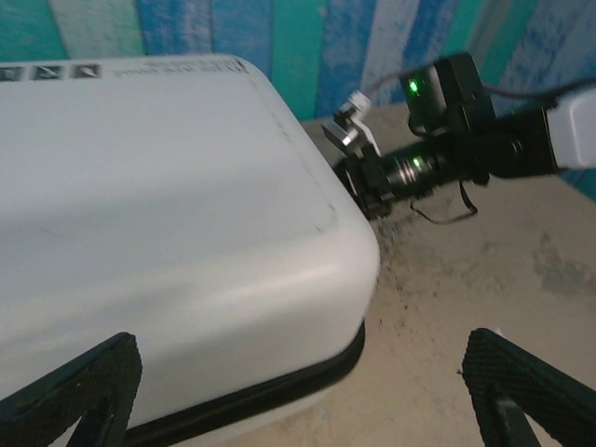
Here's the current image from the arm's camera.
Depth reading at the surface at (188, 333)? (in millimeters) 169 millimeters.
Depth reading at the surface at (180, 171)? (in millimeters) 210 millimeters.
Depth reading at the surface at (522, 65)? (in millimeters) 699 millimeters.
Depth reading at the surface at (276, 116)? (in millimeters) 276 millimeters.
